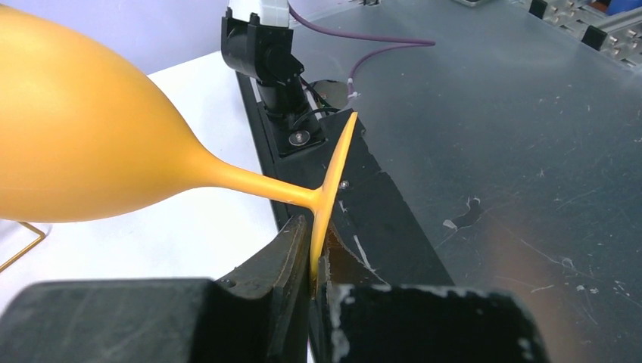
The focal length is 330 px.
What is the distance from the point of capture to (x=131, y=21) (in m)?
0.624

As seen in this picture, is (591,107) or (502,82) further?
(502,82)

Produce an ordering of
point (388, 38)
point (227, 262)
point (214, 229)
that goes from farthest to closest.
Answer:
point (388, 38) > point (214, 229) > point (227, 262)

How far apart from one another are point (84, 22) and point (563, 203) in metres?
0.813

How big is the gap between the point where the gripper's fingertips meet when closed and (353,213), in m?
0.238

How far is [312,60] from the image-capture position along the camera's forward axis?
599mm

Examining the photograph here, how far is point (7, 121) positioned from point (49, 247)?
447 mm

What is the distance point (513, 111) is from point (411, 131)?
0.462 ft

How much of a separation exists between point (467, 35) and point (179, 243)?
1.859 feet

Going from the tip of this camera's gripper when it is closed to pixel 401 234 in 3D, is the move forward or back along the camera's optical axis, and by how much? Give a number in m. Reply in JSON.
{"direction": "forward", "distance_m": 0.208}

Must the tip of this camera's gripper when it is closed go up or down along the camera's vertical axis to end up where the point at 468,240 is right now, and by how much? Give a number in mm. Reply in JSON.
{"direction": "down", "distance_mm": 41}

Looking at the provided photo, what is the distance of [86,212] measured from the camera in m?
0.116

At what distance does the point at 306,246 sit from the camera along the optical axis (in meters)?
0.108

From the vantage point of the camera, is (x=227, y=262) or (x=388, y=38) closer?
(x=227, y=262)

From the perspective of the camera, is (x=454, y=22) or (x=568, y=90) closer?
(x=568, y=90)

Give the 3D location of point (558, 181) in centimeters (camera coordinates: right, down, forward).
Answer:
(26.3, -0.4, 36.7)

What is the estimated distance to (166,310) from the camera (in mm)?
32

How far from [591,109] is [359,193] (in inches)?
12.87

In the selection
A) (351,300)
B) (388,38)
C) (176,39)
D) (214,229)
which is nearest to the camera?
(351,300)

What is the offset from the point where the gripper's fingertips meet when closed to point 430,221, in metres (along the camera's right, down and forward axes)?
(0.121, 0.023, 0.213)

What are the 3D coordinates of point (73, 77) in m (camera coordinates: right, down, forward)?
(-0.080, -0.034, 0.103)

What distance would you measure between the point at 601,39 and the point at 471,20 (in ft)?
0.660

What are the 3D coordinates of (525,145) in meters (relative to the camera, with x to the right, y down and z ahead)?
(0.250, -0.049, 0.406)

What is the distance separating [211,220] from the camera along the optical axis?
41.5cm

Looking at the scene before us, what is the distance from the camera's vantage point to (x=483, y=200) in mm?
367

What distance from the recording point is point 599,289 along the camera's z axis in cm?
29.4

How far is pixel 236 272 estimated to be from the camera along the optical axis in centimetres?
8.7
